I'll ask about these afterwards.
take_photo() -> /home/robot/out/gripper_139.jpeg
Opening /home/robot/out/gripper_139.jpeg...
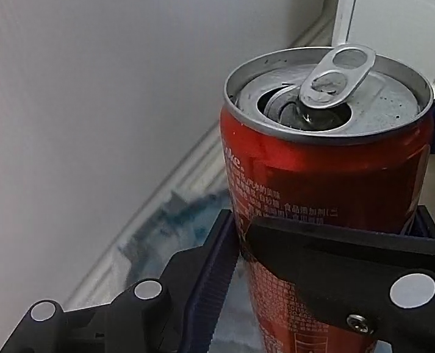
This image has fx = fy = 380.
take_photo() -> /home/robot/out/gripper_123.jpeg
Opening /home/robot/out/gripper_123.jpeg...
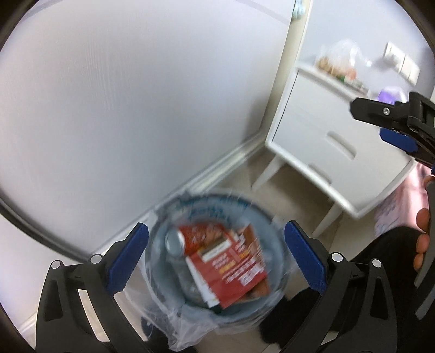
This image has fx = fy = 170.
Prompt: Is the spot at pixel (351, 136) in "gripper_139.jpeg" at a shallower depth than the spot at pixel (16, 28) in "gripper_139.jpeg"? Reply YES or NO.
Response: YES.

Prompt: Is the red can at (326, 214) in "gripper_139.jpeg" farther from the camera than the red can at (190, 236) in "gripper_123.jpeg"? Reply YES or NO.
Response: NO.

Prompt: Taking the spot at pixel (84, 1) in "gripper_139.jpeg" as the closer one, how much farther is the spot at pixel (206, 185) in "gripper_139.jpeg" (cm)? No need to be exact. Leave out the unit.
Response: 35

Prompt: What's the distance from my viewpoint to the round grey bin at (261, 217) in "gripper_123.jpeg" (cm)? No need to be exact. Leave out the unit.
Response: 32

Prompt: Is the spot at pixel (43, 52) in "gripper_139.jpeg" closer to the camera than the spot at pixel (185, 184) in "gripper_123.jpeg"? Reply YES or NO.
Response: YES.

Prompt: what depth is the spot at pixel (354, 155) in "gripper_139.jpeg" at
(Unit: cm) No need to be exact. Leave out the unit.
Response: 8

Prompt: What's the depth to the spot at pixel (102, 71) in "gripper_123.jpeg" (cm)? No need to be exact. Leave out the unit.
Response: 16

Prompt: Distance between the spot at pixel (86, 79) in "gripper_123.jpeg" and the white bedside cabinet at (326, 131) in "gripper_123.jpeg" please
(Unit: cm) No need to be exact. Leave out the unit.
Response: 49

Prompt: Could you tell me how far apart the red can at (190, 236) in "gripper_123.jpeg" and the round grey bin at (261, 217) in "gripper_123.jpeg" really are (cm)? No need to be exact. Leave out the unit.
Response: 14

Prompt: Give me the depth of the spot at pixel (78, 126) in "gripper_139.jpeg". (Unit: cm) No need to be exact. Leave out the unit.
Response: 39

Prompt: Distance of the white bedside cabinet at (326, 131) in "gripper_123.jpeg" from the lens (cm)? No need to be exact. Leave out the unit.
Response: 34

